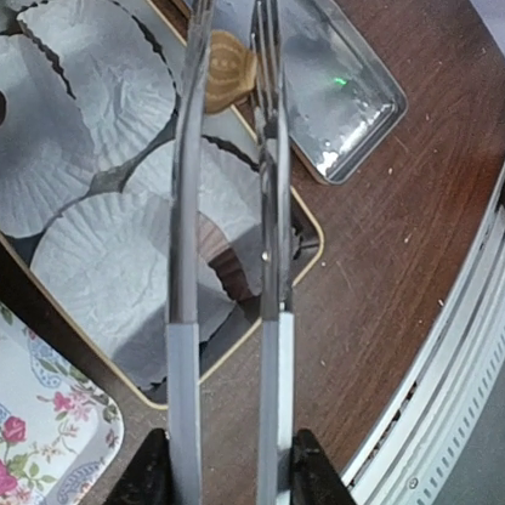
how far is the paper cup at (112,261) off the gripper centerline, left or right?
left by 0.058 m
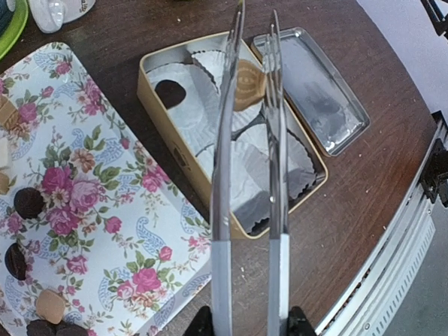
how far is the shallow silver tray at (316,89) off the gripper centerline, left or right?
right by 0.095 m
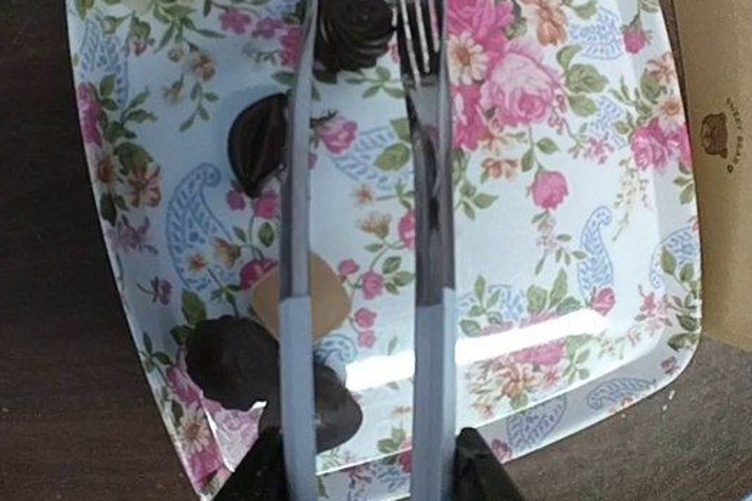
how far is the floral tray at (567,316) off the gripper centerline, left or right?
right by 0.077 m
